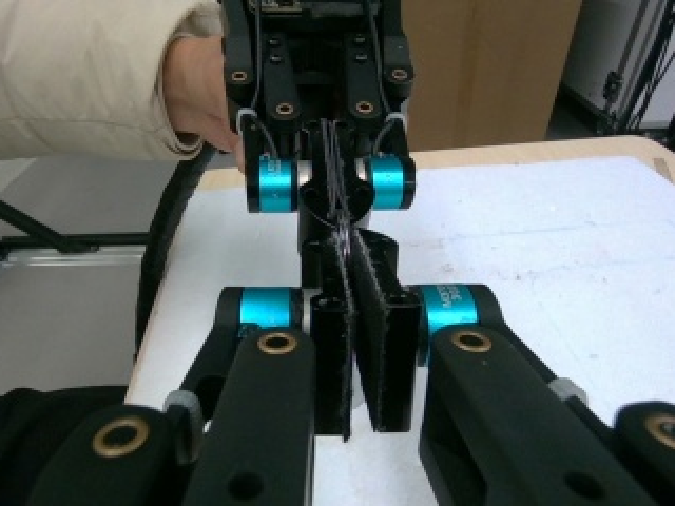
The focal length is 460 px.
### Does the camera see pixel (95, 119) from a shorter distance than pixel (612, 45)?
Yep.

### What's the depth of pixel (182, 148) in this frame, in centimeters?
27.0 cm.

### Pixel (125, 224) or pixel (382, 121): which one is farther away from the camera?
Pixel (125, 224).

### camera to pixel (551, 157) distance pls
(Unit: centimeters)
58.3 cm.

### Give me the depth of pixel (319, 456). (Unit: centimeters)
26.3 cm.

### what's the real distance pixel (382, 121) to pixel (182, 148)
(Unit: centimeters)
16.4 cm.

